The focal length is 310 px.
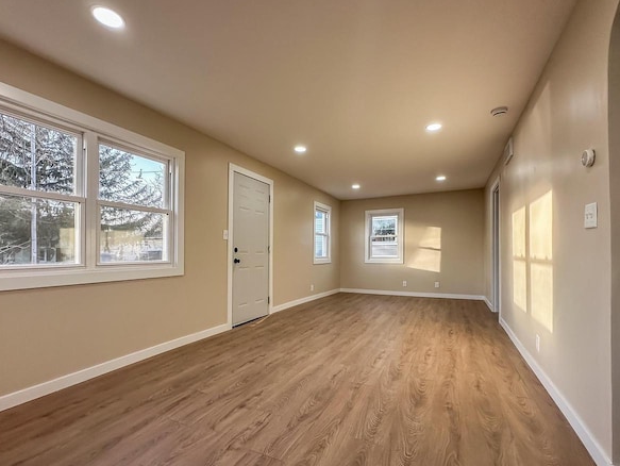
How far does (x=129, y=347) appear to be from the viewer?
2.83 m

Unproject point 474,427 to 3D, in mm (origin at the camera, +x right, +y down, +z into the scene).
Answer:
(978, 1148, 1840)

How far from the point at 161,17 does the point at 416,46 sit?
1.59 meters

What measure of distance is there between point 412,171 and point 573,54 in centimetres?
350

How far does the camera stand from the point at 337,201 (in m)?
7.79

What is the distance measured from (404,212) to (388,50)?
17.9 feet

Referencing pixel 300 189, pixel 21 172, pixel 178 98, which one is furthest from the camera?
pixel 300 189

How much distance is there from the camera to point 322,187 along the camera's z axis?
21.5ft

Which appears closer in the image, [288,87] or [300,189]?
[288,87]

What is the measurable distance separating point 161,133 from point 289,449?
9.69ft

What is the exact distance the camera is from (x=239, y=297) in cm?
426

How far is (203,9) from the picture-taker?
68.3 inches

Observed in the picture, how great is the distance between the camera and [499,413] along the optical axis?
1987 mm

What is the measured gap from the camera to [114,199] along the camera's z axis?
9.13ft

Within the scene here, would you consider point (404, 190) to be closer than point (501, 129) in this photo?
No

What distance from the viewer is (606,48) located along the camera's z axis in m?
1.36

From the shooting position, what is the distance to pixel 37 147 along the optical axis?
229cm

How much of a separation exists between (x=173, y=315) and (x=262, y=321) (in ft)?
4.83

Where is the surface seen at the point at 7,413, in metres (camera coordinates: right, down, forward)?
(-1.92, 1.14, 2.02)

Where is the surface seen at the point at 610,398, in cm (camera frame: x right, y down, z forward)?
(132, 72, 135)

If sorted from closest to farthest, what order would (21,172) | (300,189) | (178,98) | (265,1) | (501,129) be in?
(265,1) < (21,172) < (178,98) < (501,129) < (300,189)

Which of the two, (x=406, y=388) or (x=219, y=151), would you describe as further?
(x=219, y=151)

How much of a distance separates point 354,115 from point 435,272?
4.94 metres
